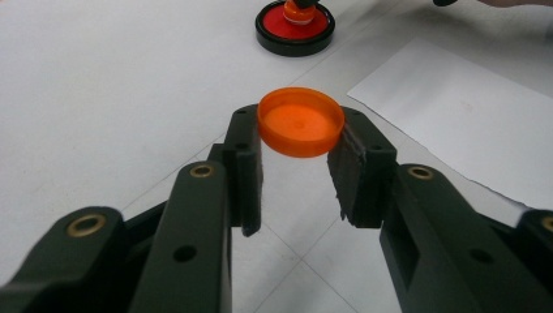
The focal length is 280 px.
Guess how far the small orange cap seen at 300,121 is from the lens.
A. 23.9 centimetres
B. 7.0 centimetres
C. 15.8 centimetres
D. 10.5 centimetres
D
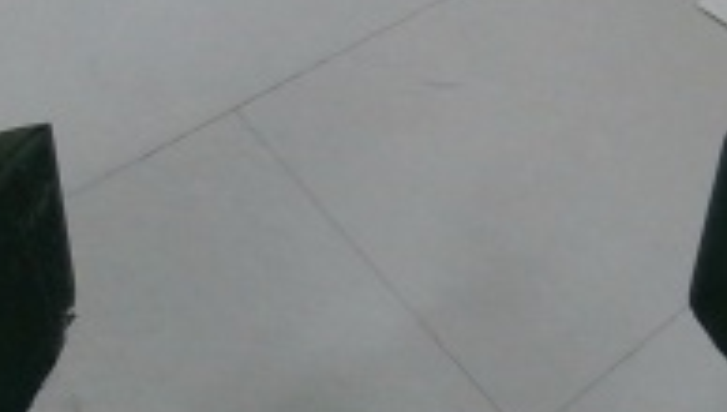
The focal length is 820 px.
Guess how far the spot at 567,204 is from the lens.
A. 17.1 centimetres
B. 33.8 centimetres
A
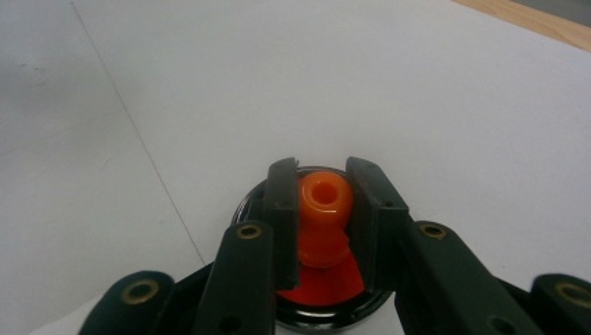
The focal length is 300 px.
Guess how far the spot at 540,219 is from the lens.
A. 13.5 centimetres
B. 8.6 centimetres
A
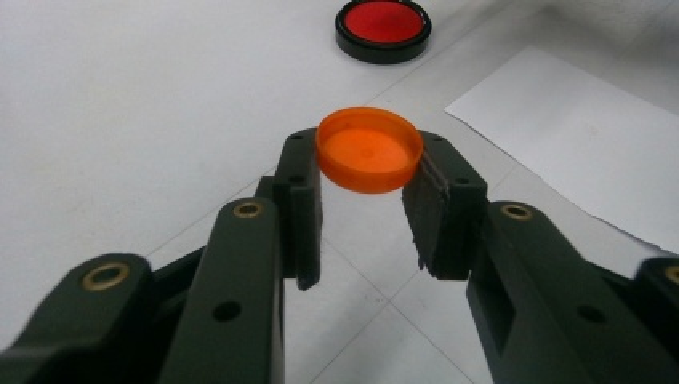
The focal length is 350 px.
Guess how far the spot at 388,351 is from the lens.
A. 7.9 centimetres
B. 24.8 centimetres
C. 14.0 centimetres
C
